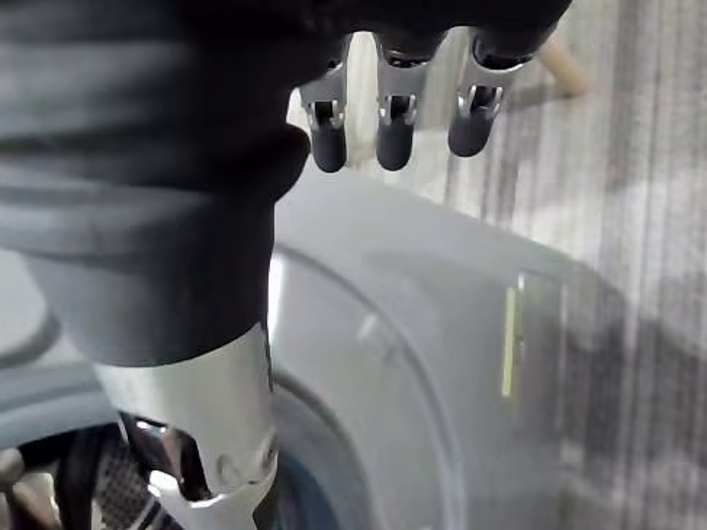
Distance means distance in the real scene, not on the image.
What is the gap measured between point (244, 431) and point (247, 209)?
0.137 ft

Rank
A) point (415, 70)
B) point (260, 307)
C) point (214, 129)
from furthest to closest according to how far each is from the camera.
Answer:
point (415, 70) > point (260, 307) > point (214, 129)

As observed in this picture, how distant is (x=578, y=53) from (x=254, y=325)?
625 mm

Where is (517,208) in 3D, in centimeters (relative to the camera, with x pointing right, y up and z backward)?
(21.2, 7.3, -56.7)

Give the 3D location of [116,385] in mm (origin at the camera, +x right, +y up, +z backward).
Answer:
(-38, -19, -69)

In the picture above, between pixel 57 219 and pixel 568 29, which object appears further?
pixel 568 29

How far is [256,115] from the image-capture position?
57 mm

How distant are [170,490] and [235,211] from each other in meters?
0.053

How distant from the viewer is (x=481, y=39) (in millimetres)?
105

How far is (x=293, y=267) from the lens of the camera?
0.282 m

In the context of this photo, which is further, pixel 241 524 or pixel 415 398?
pixel 415 398

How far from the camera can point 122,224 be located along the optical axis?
0.054 meters

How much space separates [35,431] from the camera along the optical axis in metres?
0.183

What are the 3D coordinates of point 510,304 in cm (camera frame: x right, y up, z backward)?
(17.3, -4.3, -48.3)

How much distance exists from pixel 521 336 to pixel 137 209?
49.7 centimetres

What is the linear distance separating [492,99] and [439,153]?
1.808 feet

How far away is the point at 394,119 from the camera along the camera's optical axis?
181mm

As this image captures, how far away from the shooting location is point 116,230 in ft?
0.179

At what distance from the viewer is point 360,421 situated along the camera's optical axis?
31.7cm

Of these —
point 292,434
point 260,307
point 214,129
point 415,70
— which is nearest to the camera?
point 214,129

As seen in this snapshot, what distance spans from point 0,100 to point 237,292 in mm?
36

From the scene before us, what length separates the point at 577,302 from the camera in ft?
1.615

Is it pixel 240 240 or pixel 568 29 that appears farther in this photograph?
pixel 568 29
